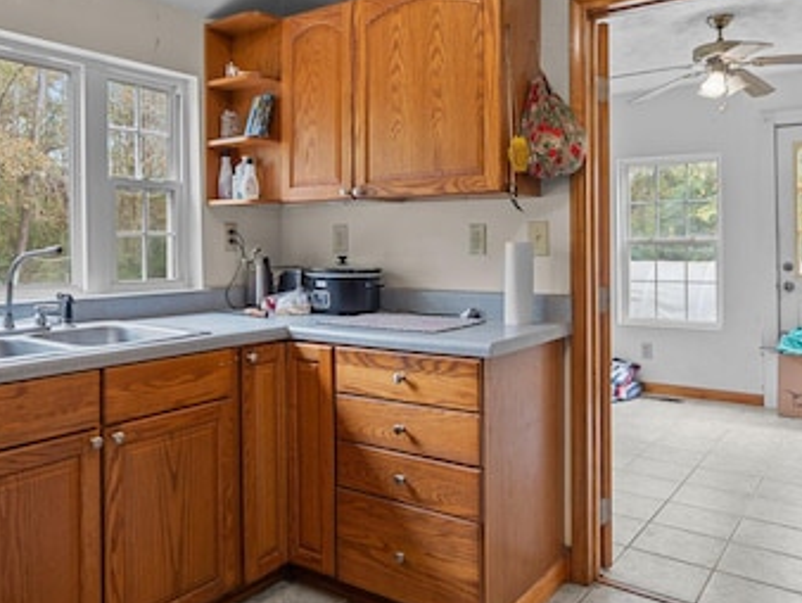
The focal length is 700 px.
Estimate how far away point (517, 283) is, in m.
2.377
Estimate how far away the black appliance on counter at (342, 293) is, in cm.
276.2
